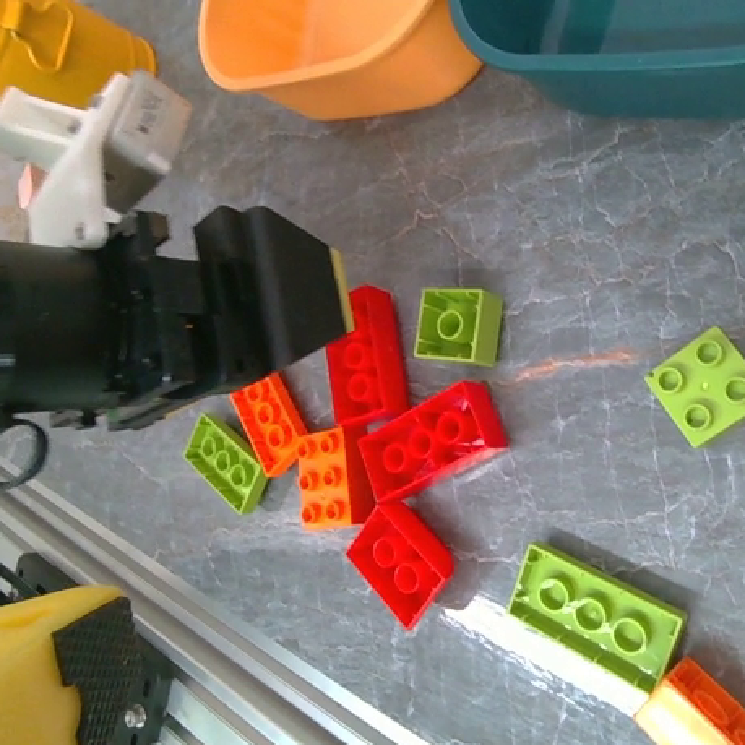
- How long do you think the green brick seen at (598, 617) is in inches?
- 2.5 inches.
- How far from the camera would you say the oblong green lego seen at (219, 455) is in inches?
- 14.6 inches.
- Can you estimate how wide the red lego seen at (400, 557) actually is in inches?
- 1.8 inches.
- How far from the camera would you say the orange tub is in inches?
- 10.2 inches.
